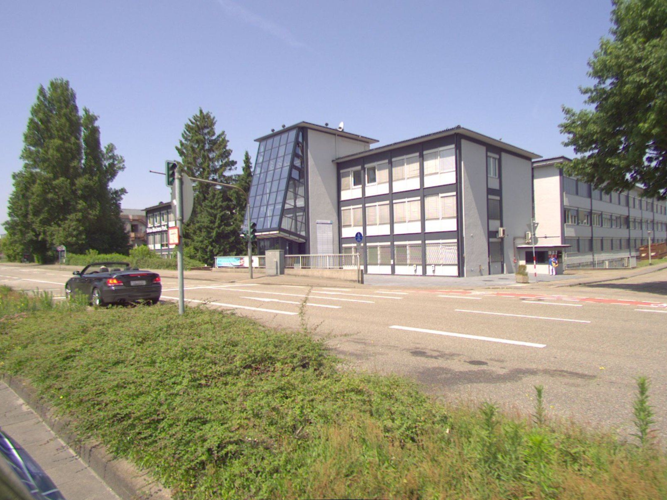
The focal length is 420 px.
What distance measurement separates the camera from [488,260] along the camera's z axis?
33.6 metres

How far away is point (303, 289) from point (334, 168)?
2278 centimetres

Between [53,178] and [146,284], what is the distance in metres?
75.2

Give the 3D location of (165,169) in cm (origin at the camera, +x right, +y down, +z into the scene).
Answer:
(-863, -403, 2165)

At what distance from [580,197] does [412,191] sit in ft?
95.0

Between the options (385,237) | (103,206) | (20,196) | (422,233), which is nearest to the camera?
(422,233)

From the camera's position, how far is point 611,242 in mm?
59711

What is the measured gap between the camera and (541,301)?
1320cm

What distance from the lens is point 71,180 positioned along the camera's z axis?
76.4m

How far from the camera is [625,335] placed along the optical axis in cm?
759

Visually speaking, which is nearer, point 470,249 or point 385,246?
point 470,249

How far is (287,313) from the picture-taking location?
35.9 ft

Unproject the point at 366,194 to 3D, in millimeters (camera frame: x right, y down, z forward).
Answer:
(3017, -4969, 38066)

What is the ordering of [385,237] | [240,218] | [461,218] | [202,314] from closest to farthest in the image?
[202,314] < [461,218] < [385,237] < [240,218]

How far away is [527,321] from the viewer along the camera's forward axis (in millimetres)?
9282

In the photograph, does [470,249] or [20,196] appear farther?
[20,196]

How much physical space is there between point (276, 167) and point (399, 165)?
38.1 ft

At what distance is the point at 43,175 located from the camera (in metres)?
72.3

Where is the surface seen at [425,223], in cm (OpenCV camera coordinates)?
(741, -205, 3331)

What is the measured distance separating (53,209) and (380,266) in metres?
64.3

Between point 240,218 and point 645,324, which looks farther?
point 240,218

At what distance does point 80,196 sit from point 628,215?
9297 centimetres

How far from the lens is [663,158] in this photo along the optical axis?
20.4 metres
